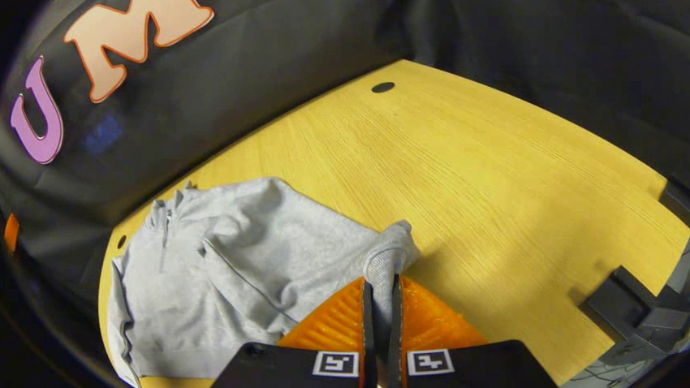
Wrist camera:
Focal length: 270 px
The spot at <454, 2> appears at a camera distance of 53.4cm.
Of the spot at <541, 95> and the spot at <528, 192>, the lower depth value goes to the spot at <528, 192>.
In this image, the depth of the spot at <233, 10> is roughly 42.2cm.
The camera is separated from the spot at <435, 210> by 27.5cm.
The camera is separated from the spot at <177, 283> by 31.7cm.
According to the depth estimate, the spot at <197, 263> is 32.9cm from the camera.
